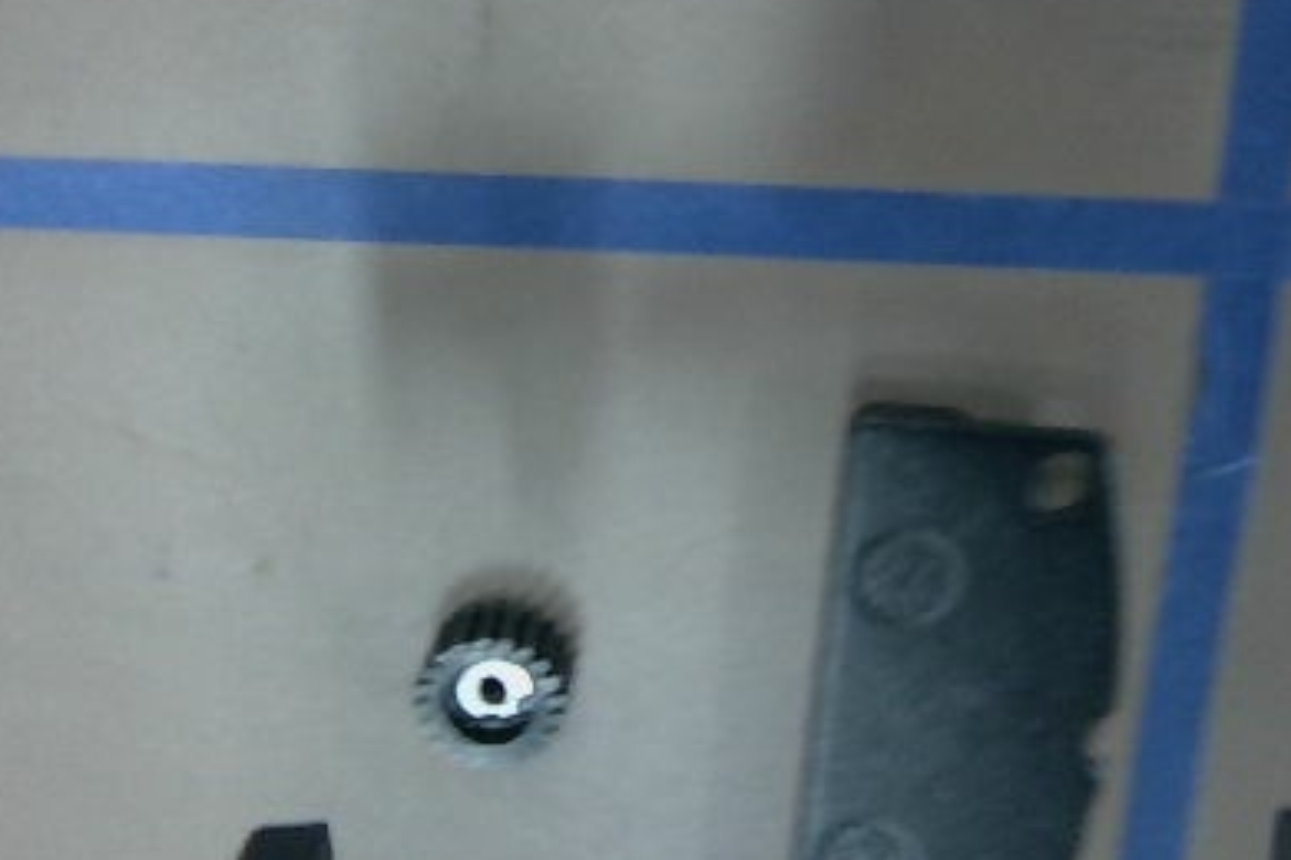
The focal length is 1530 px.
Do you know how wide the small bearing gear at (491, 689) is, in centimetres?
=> About 2.1 cm.
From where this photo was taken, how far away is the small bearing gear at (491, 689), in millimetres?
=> About 218 mm.
